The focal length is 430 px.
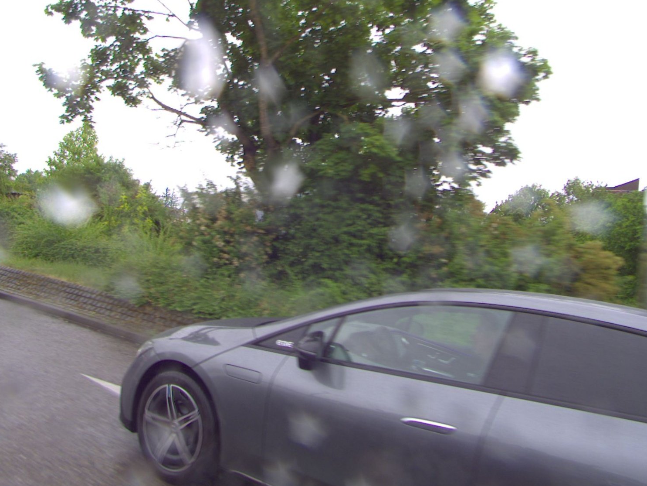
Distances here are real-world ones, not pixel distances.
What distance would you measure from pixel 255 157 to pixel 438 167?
11.2ft

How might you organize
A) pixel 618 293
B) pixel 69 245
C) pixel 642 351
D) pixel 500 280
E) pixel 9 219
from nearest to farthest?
pixel 642 351, pixel 500 280, pixel 618 293, pixel 69 245, pixel 9 219

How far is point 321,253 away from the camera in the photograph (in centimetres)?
714

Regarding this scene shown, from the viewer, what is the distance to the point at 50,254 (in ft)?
36.9

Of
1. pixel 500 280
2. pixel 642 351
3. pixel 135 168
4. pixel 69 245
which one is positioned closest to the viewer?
pixel 642 351

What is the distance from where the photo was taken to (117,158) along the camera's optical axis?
18.8 m

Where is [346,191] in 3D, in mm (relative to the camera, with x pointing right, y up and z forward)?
(381, 846, 7465)

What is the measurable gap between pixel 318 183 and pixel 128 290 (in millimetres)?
3858

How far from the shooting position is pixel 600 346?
6.41 ft

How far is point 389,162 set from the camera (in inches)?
274

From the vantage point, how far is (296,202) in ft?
25.0

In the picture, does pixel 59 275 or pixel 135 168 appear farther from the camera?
pixel 135 168

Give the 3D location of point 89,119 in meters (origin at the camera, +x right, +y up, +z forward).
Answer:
(-5.47, 2.77, 9.75)

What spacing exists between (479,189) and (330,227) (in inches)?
119

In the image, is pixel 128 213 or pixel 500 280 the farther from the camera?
pixel 128 213

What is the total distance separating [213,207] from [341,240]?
2565 mm

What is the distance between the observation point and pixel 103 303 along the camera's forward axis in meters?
7.51

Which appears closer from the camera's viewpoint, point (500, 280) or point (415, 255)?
point (500, 280)

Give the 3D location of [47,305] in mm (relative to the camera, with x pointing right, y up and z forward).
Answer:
(-5101, -1107, 7573)

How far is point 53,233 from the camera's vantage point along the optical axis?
1202 centimetres

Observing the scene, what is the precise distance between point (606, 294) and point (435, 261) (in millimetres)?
2699

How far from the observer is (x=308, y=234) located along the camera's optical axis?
25.0 ft

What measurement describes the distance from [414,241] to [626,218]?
4134 cm
